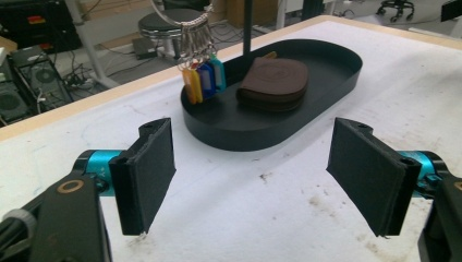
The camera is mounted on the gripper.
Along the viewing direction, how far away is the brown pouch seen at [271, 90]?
That's 29.8 cm.
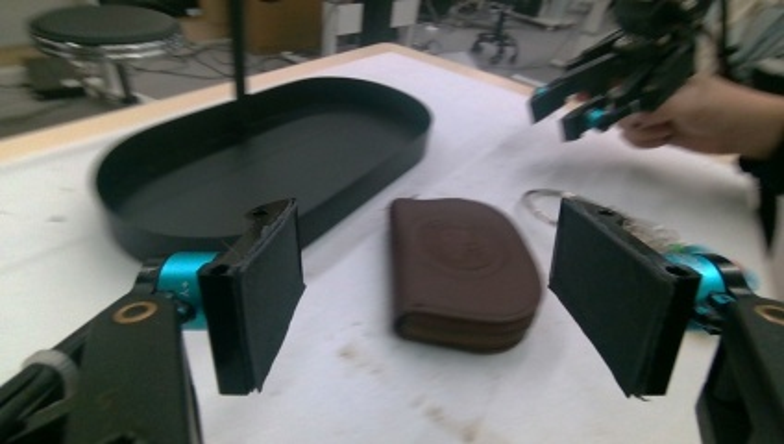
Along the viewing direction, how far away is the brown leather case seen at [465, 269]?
That's 22.8 cm.
